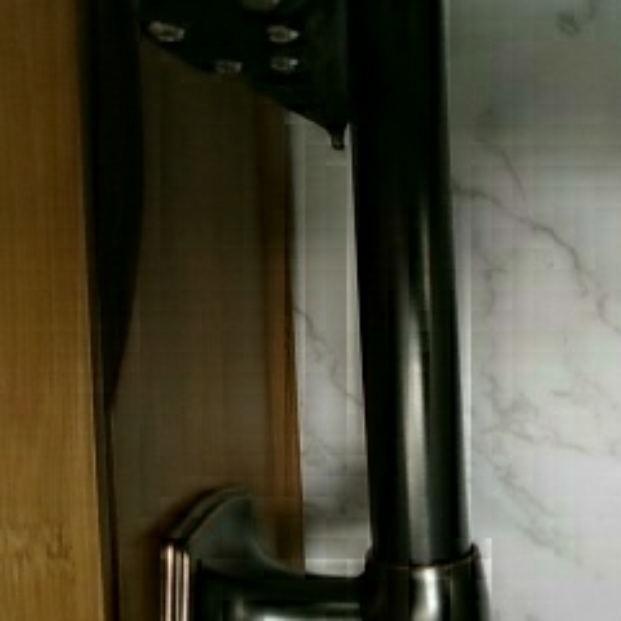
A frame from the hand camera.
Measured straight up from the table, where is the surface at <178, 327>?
8.6 centimeters
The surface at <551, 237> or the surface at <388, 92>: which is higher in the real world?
the surface at <388, 92>
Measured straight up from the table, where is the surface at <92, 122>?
12.4 centimeters
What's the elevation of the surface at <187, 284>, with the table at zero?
8.1 centimeters
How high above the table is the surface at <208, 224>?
6.6 centimeters
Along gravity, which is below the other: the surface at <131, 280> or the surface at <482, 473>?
the surface at <482, 473>
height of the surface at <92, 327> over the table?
12.5 centimeters
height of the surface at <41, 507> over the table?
12.8 centimeters
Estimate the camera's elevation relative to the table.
24.8 centimeters
